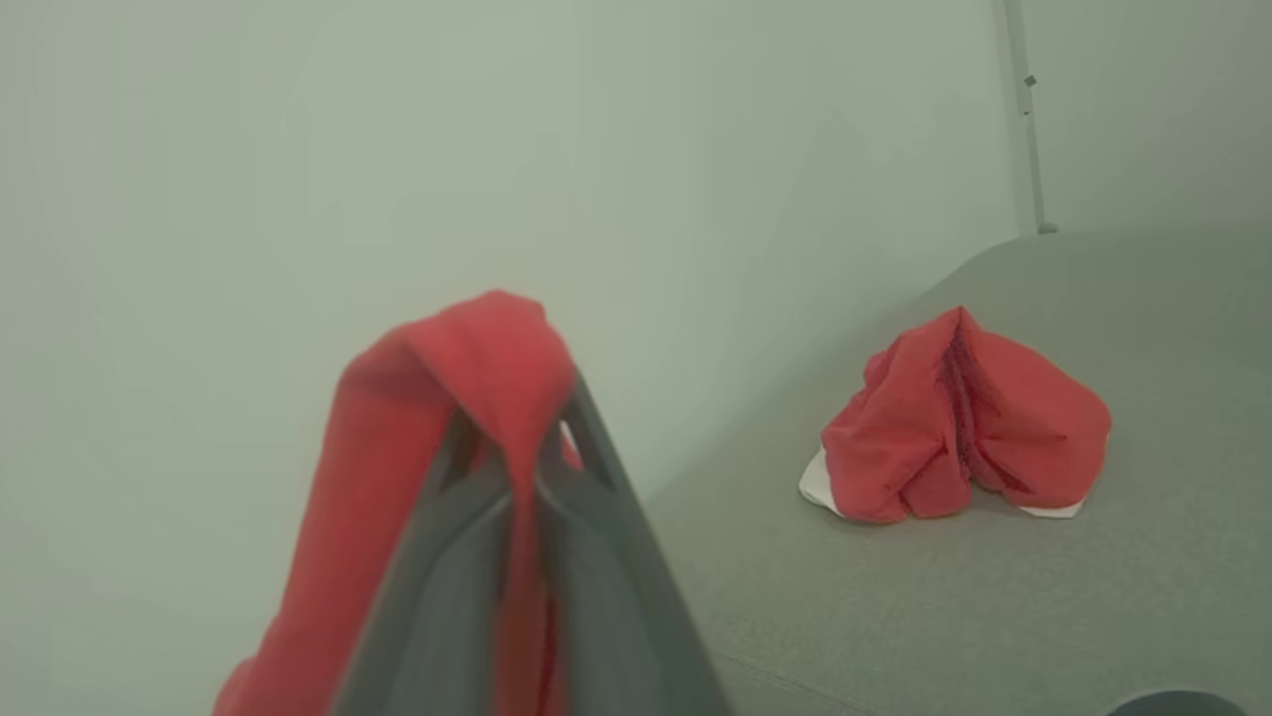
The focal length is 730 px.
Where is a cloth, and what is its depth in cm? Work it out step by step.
Position in the image: (969, 413)
Edges: (922, 517), (1025, 347)
Size in the image = sqrt((1025 - 922)**2 + (517 - 347)**2) = 199 px
True size ~ 14.0 cm
Distance = focal length * true size / size in the image = 730 * 14.0 / 199 = 51.4 cm
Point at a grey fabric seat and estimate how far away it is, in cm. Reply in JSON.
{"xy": [929, 642], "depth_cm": 43.3}
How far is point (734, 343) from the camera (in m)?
0.992
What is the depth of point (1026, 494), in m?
0.494
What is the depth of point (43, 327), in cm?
48.9
